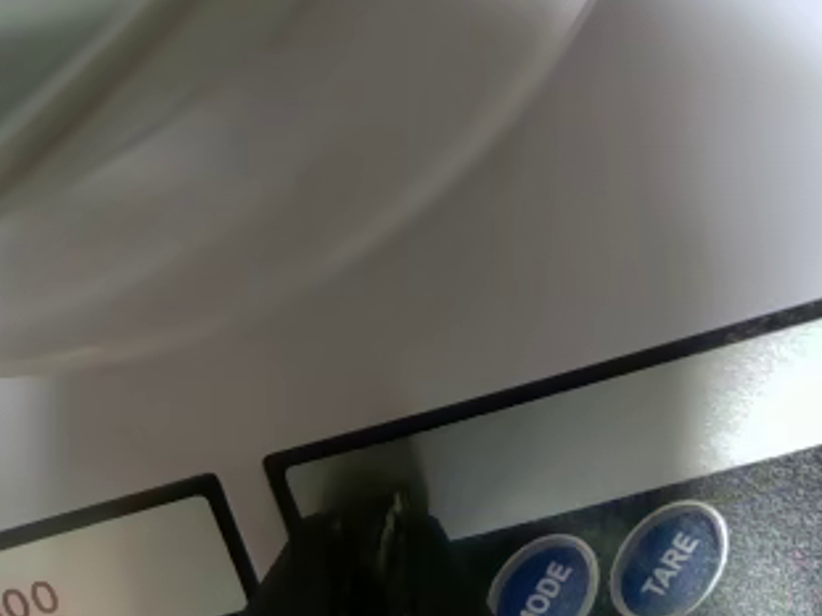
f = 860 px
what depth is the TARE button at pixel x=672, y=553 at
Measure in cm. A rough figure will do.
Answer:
About 9 centimetres from the camera.
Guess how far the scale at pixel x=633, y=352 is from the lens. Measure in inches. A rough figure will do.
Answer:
Roughly 4 inches from the viewpoint.
